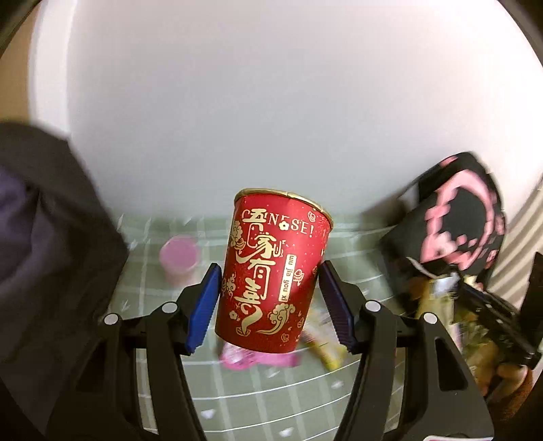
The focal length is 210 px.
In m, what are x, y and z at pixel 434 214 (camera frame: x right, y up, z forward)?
(0.298, 0.007, 0.289)

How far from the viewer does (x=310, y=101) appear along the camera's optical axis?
209 mm

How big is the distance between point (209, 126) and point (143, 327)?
0.700 feet

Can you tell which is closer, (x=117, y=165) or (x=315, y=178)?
(x=117, y=165)

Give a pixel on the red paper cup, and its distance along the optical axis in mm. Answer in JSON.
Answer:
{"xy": [273, 278], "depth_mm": 99}

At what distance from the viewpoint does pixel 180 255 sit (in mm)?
237

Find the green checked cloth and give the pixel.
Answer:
(238,400)

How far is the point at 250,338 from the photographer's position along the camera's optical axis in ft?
0.31

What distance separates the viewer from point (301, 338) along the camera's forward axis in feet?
0.90

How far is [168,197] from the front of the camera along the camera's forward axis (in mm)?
286

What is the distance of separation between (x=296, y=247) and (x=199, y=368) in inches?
9.00

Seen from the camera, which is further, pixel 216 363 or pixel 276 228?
pixel 216 363

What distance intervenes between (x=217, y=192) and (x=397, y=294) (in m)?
0.37

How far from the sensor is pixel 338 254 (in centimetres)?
33.4

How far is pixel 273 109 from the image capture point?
0.21 metres

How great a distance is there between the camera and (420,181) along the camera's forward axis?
0.32 m

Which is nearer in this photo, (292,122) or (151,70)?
(151,70)

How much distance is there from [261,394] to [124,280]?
250 millimetres

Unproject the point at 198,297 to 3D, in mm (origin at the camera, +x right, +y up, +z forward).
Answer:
(-31, -35, 84)
